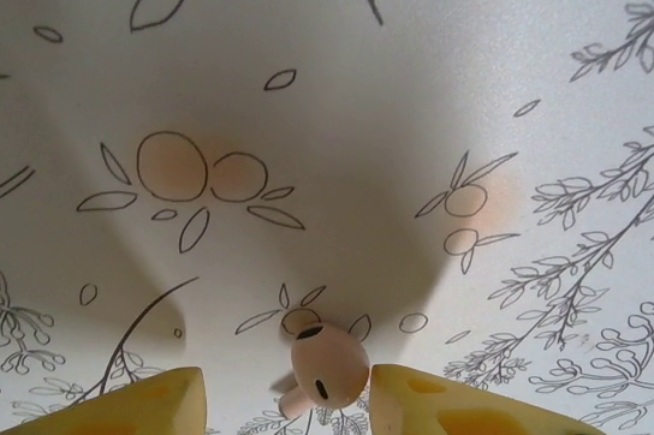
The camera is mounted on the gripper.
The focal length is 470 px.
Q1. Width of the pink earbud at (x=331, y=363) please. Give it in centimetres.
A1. Roughly 1.4 cm.

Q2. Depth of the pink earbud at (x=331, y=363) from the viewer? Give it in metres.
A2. Roughly 0.089 m.

